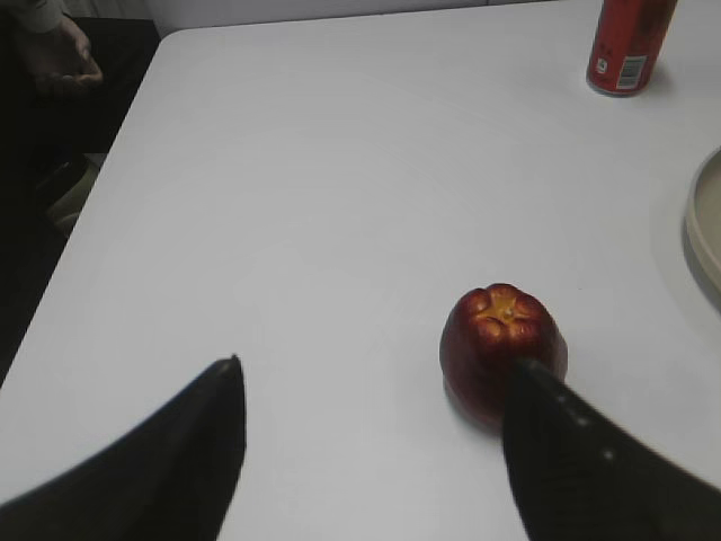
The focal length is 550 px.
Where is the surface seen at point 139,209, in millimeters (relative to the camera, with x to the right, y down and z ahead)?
(-199, -41, 492)

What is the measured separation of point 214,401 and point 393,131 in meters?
0.46

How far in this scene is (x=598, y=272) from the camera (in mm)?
408

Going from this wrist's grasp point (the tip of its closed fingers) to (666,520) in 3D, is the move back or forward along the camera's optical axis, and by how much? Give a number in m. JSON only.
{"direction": "back", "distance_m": 0.055}

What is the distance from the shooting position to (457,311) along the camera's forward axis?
316 millimetres

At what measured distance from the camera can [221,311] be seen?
16.31 inches

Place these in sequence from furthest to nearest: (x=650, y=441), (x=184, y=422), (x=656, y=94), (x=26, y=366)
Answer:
(x=656, y=94) > (x=26, y=366) > (x=650, y=441) > (x=184, y=422)

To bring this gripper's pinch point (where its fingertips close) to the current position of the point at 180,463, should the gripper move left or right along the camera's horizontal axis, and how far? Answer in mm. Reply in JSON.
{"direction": "left", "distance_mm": 29}

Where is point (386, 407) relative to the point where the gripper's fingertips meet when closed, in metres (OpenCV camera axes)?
(0.013, 0.065, 0.235)

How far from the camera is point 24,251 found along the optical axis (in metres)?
0.54

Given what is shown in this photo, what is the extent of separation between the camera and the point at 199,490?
0.302ft

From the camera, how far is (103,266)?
0.45 meters

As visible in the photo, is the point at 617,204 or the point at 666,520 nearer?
the point at 666,520

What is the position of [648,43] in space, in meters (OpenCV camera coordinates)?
(0.254, -0.189, 0.499)

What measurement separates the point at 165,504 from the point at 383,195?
412 millimetres

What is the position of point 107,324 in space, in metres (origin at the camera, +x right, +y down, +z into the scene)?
(-0.191, 0.051, 0.415)

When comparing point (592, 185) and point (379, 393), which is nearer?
point (379, 393)

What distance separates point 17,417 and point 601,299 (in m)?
0.41

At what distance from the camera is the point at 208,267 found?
1.451 ft

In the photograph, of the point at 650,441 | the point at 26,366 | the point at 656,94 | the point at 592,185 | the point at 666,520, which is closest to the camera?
the point at 666,520

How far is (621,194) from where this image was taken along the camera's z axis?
1.493ft

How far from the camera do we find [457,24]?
64.5 cm

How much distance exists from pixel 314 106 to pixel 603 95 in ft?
0.93

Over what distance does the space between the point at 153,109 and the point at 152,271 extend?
0.23 metres

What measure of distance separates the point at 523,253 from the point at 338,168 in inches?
7.21

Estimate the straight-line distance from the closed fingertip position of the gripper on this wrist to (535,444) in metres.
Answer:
0.04
